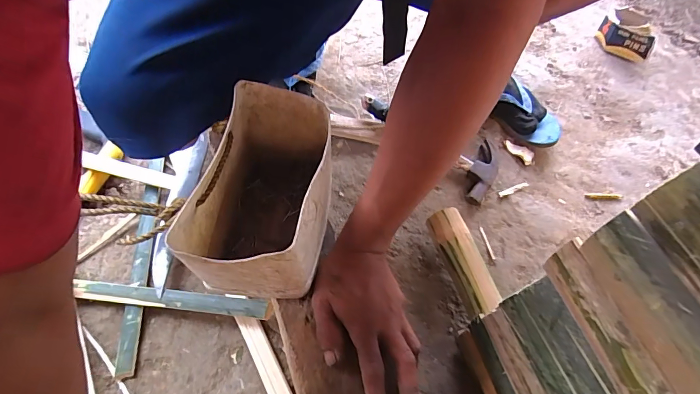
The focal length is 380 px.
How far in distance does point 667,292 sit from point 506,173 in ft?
1.62

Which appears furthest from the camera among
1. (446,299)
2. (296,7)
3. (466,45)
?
(446,299)

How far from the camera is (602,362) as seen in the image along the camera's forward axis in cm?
23.0

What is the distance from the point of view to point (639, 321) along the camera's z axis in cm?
19.4

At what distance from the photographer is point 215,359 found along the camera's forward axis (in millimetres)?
462

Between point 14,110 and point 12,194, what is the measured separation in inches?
1.58

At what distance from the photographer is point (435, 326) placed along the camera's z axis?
507mm

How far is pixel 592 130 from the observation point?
0.73 metres

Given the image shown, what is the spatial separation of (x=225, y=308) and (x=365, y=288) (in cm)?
20.2

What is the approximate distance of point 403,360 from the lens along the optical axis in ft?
1.11

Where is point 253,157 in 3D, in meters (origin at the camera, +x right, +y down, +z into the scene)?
(-0.120, -0.049, 0.471)

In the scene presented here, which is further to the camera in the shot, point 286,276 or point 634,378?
point 286,276

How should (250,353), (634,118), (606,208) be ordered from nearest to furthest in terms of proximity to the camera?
1. (250,353)
2. (606,208)
3. (634,118)

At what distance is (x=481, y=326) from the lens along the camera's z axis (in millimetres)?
393

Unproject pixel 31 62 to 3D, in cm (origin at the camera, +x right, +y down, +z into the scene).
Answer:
(-14.0, -5.9, 16.8)

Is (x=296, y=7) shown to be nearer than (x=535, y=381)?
No

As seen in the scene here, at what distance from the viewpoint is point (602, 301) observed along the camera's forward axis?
21.5cm

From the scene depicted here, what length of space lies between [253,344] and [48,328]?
10.35 inches

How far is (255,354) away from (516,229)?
0.42 metres

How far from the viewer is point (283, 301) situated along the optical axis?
15.43 inches

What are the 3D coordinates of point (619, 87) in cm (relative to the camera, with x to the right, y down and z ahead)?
(55.4, -22.4, 78.2)

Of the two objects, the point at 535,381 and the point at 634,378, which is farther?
the point at 535,381

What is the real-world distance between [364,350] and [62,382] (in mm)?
223
